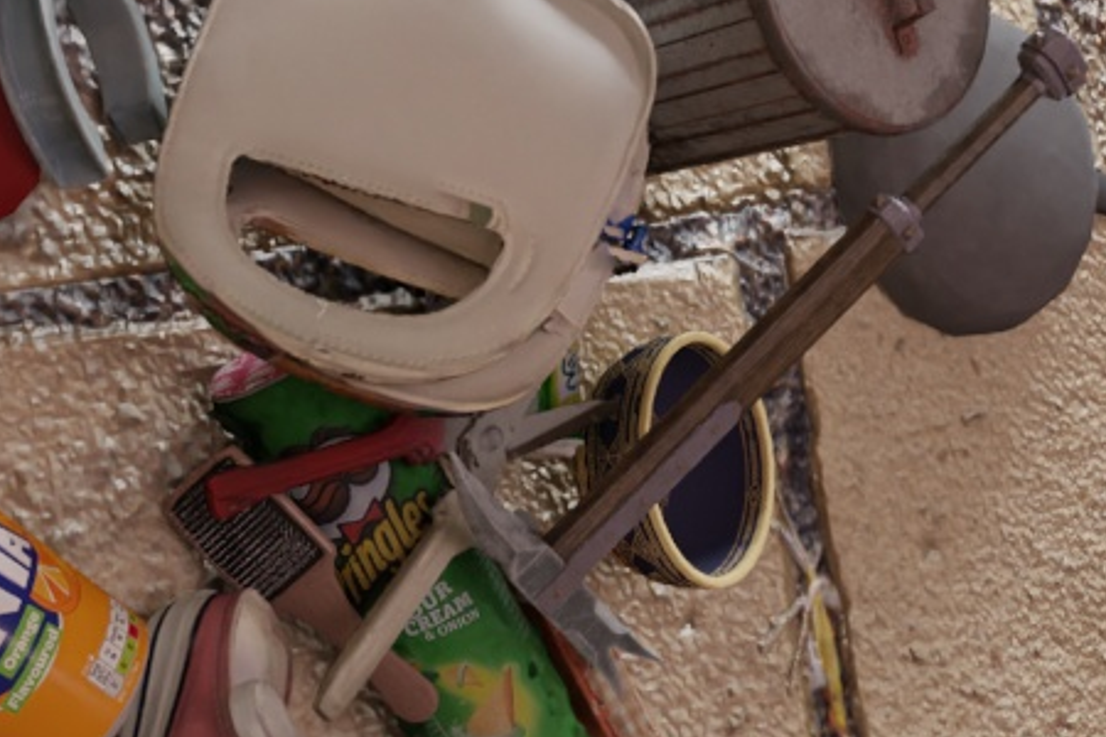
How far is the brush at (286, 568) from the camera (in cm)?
89.4
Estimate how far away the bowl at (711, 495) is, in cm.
100.9
